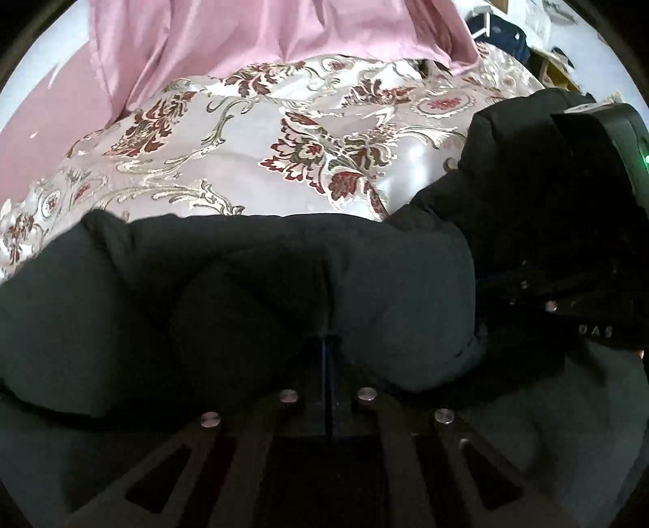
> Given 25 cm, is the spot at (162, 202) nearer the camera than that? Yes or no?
yes
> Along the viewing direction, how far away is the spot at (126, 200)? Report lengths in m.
It's 0.14 m away.
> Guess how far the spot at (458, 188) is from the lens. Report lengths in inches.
That's 5 in.
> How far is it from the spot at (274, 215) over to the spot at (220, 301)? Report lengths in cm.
Somewhere around 6 cm.
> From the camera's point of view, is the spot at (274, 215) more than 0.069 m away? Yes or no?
yes
